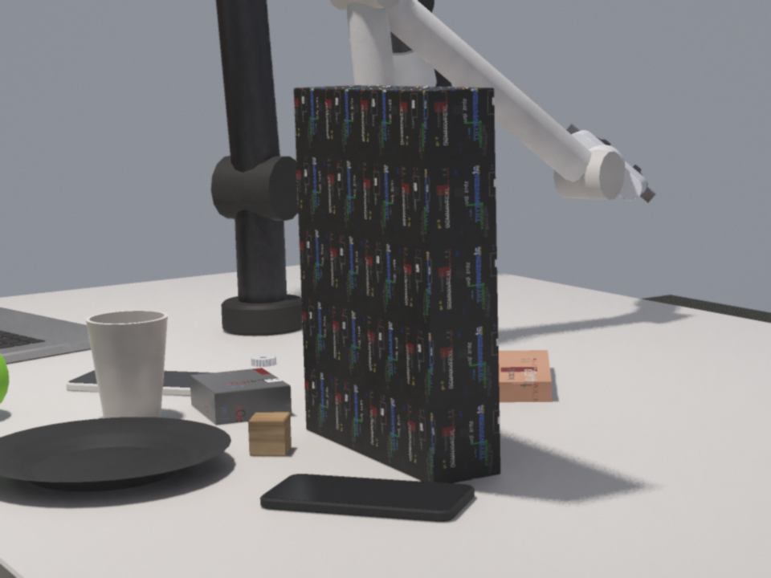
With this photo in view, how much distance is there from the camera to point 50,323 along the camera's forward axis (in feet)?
6.025

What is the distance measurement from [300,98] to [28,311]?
0.832 meters

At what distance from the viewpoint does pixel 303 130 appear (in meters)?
1.289

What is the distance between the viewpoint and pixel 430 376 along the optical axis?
1147 mm

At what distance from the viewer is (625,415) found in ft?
4.471

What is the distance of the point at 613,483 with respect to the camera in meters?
1.155

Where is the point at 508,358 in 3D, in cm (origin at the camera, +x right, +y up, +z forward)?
(12.0, -6.8, 152.8)

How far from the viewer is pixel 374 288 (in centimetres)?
120.9

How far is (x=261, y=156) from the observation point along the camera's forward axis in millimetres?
1771

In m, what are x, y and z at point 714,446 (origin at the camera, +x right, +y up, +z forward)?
(0.262, -0.126, 1.251)

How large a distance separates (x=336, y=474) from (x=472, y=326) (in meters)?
0.159

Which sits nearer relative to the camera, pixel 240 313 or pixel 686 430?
pixel 686 430

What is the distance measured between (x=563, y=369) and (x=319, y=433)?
0.336 metres

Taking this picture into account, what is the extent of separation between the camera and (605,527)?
1051mm

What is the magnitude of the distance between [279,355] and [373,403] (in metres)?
0.455

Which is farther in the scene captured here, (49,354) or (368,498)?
(49,354)

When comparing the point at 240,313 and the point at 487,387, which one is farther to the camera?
the point at 240,313
